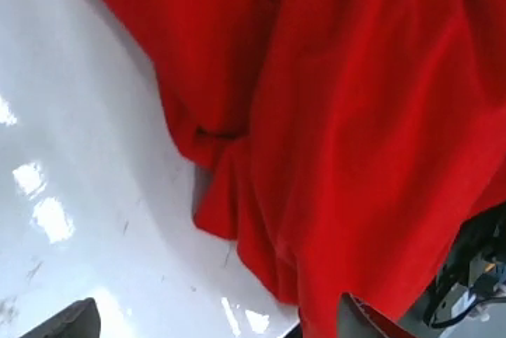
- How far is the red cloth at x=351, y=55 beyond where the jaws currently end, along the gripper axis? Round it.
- 8 cm
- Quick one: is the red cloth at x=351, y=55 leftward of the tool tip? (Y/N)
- N
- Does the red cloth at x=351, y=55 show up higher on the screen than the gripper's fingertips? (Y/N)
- Y
